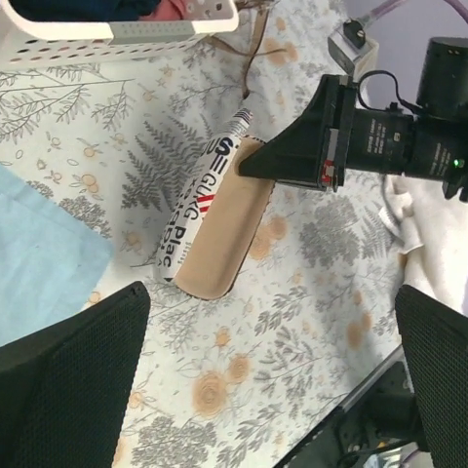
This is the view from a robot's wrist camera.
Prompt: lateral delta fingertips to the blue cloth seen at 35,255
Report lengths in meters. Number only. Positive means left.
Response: 0.176

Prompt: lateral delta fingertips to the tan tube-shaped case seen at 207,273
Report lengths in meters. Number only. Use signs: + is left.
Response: 0.060

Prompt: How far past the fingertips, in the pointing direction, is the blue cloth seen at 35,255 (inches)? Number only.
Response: 4.1

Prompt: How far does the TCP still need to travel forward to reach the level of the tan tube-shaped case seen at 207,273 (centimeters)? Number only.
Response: 12.3

